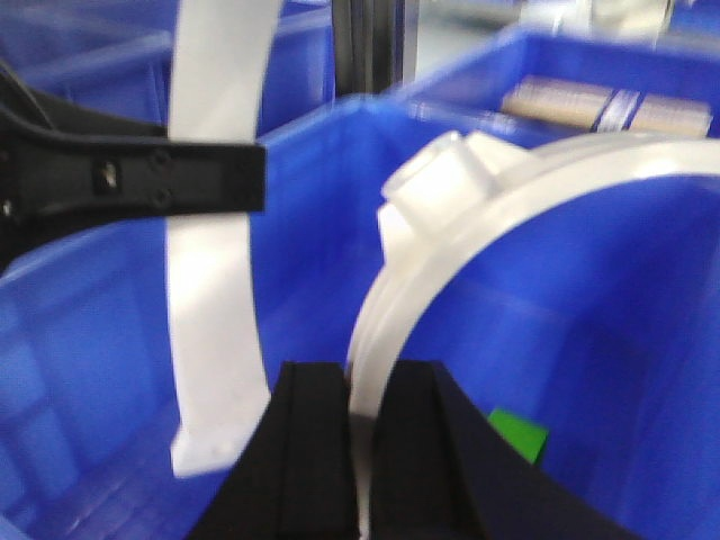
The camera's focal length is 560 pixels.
Point x=289, y=191 lies at roughly 17 inches from the camera.
The real-world distance between point x=150, y=354 and point x=675, y=446 is approximately 12 inches.
A string stretched from point x=630, y=387 to point x=289, y=191 would measure 12 inches.
